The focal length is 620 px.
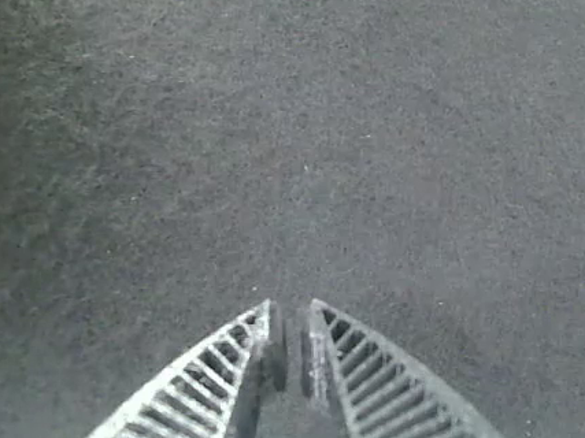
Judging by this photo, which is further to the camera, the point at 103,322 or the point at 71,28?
the point at 71,28

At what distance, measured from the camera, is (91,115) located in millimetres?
195

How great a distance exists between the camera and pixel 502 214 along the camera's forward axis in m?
0.20

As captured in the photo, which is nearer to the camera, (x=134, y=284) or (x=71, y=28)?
(x=134, y=284)

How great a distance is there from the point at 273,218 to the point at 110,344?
0.06m

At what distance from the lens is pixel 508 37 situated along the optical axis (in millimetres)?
229

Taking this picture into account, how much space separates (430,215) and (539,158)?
0.05 meters

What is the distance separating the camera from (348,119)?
0.678 ft

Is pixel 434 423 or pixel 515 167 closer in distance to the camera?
pixel 434 423

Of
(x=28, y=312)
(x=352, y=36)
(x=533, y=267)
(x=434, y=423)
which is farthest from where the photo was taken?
(x=352, y=36)

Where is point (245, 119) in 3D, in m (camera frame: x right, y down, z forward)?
(-0.015, -0.032, 0.201)

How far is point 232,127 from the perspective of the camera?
200 millimetres

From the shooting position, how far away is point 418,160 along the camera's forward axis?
0.20 m

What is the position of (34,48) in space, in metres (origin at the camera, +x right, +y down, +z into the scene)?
(-0.080, -0.053, 0.201)

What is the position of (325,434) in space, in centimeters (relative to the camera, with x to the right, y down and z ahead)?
(0.9, 5.9, 16.8)

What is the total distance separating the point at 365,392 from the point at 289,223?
91 millimetres

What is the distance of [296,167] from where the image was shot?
0.647ft

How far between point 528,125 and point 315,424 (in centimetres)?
12.6

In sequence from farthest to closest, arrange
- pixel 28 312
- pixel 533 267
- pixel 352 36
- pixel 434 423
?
1. pixel 352 36
2. pixel 533 267
3. pixel 28 312
4. pixel 434 423

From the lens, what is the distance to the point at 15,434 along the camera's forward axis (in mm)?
159

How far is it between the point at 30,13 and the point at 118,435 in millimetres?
158

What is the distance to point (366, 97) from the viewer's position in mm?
211

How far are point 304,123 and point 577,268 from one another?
0.329 ft
